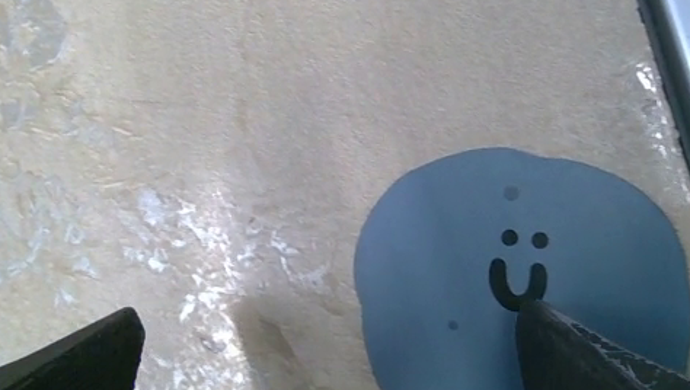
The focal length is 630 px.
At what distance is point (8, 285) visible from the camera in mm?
195

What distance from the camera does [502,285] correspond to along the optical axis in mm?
158

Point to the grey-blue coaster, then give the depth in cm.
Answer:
(453,322), 16.0 cm

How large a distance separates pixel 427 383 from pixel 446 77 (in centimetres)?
8.1

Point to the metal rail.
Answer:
(686, 45)

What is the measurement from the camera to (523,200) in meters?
0.159

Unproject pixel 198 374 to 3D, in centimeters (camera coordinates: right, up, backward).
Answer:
(-4.1, -5.1, -17.7)

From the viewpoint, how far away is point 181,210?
0.601 feet

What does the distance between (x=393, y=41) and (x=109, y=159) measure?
0.300 ft

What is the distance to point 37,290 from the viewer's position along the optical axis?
0.192 m

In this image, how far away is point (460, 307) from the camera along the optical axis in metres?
0.160

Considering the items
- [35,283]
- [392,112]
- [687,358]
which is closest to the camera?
[687,358]

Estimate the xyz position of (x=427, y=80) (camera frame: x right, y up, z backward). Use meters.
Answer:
(0.022, 0.031, -0.170)

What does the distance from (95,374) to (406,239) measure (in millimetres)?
81

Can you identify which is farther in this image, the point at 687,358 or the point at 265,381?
the point at 265,381

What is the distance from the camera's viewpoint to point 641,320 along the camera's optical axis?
149mm

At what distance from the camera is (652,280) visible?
0.149 metres

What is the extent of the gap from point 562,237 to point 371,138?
0.056m

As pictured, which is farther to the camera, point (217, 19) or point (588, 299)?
point (217, 19)

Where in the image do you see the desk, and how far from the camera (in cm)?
(104, 74), 19.4 cm
